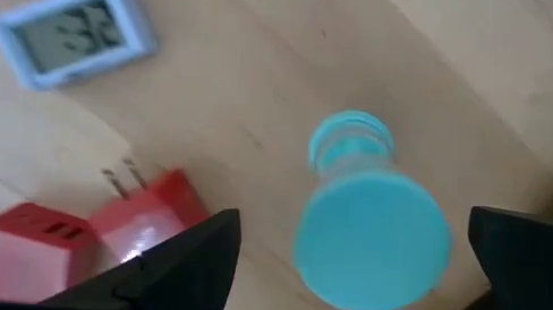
To line up with the red plug block at pixel (153, 213), the gripper should sidestep left.
Compared with the blue-sand hourglass, the red plug block at pixel (153, 213) sits to the left in the photo.
toward the red plug block at pixel (153, 213), the camera-relative depth direction for the blue-sand hourglass: farther
